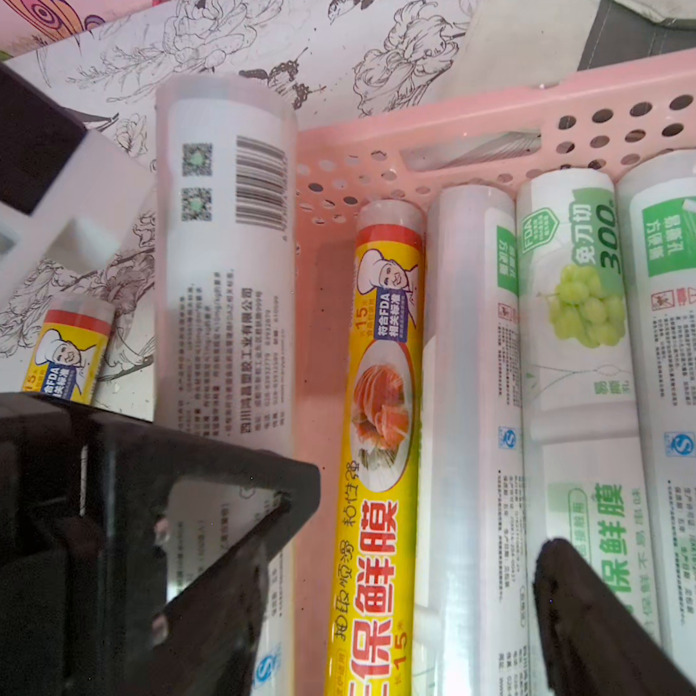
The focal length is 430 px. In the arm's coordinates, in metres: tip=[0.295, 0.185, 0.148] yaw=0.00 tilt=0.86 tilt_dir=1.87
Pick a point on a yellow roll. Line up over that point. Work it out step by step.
Yellow roll: at (384, 409)
Where the gripper would land: (478, 531)
Error right in the picture ≈ -0.043 m
Error up in the picture ≈ 0.049 m
Picture right, in the arm's axes = (cos(yaw), sin(yaw)) = (cos(0.00), sin(0.00)) = (1.000, 0.000)
Picture up, in the arm's axes = (-sin(yaw), cos(yaw)) = (0.000, 1.000)
Move = error right × picture right + error up × picture up = -0.043 × (1.000, 0.000) + 0.049 × (0.000, 1.000) = (-0.043, 0.049) m
New position = tip + move = (0.295, 0.185) + (-0.043, 0.049) = (0.252, 0.234) m
Distance to move = √((-0.043)² + 0.049²) = 0.065 m
Lined up before moving (within 0.02 m)? 0.065 ≥ 0.02, so no
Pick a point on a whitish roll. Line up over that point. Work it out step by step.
Whitish roll: at (226, 276)
Where the gripper would land: (478, 531)
Error right in the picture ≈ -0.056 m
Error up in the picture ≈ 0.071 m
Picture right, in the arm's axes = (cos(yaw), sin(yaw)) = (cos(0.00), sin(0.00)) = (1.000, 0.000)
Picture up, in the arm's axes = (-sin(yaw), cos(yaw)) = (0.000, 1.000)
Move = error right × picture right + error up × picture up = -0.056 × (1.000, 0.000) + 0.071 × (0.000, 1.000) = (-0.056, 0.071) m
New position = tip + move = (0.295, 0.185) + (-0.056, 0.071) = (0.239, 0.256) m
Distance to move = √((-0.056)² + 0.071²) = 0.090 m
Lined up before moving (within 0.02 m)? 0.090 ≥ 0.02, so no
